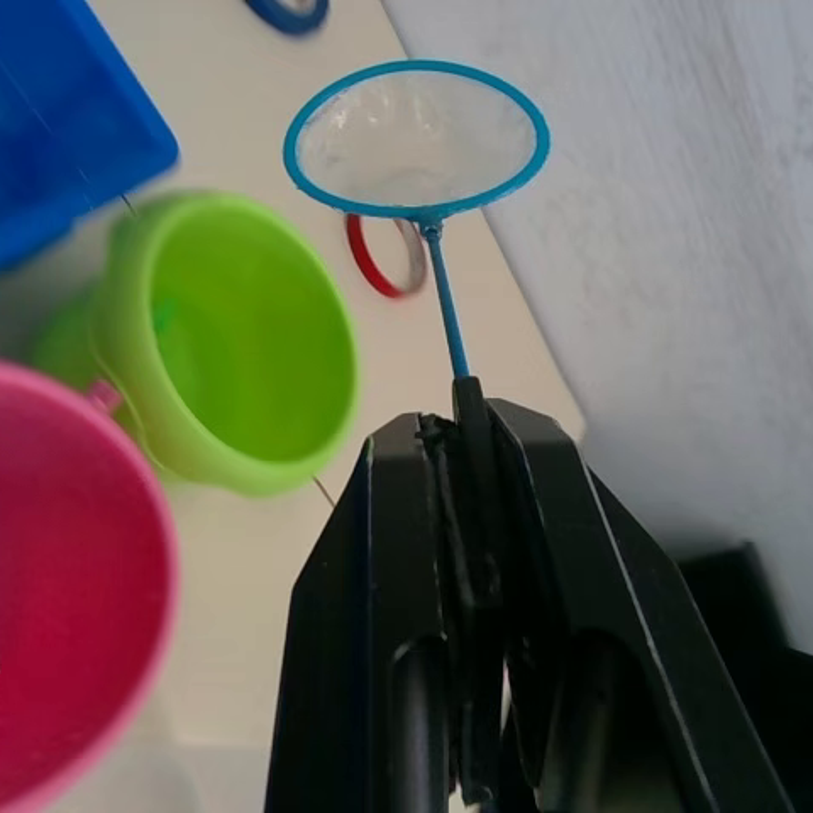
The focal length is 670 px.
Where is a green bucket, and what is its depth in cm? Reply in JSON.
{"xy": [214, 322], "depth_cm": 30.6}
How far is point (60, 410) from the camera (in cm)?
19.8
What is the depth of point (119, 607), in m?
0.217
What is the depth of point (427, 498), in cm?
6.7
